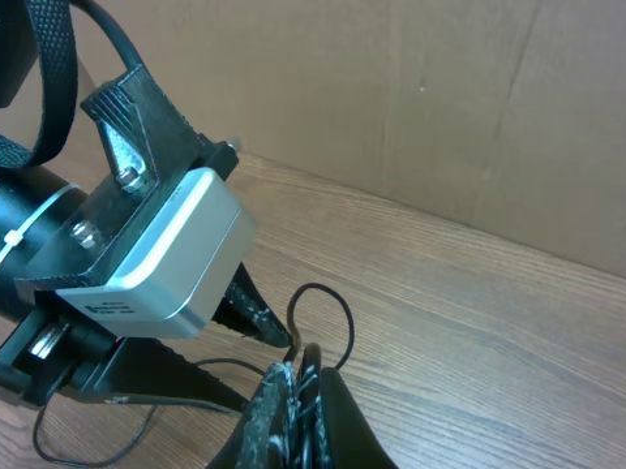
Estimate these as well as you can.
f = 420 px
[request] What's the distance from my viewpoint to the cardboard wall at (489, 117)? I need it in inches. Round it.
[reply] ~20 in.
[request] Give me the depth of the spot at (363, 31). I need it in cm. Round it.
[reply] ~50 cm.
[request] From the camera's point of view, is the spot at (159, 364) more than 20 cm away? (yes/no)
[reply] No.
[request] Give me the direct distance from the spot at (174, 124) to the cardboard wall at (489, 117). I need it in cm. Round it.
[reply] ~46 cm.
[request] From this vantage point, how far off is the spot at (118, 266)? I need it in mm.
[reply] ~106 mm.
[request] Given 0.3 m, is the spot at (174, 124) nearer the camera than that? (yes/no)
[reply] Yes.
